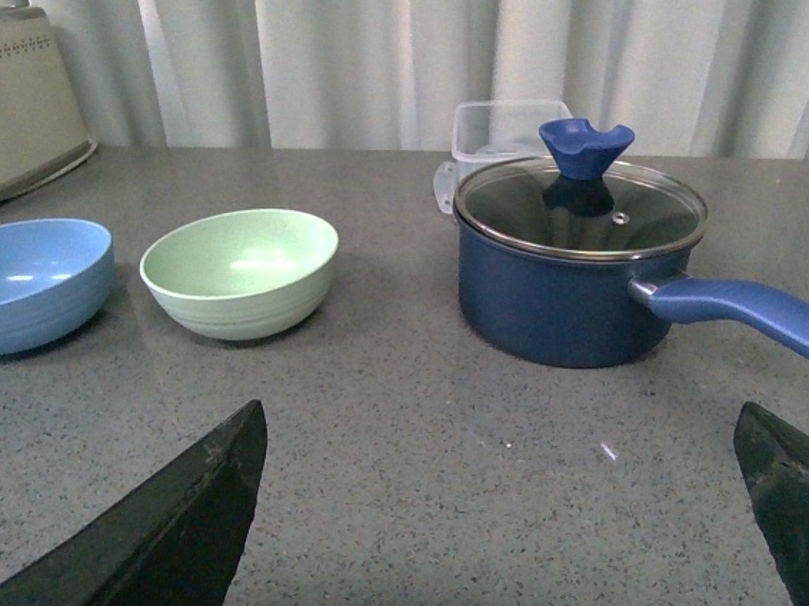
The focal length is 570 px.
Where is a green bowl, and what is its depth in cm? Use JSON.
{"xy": [237, 275], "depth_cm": 45.1}
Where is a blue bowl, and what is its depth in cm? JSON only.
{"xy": [35, 309], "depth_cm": 35.6}
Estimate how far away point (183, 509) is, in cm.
7.3
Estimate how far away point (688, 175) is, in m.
0.683
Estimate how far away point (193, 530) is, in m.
0.076
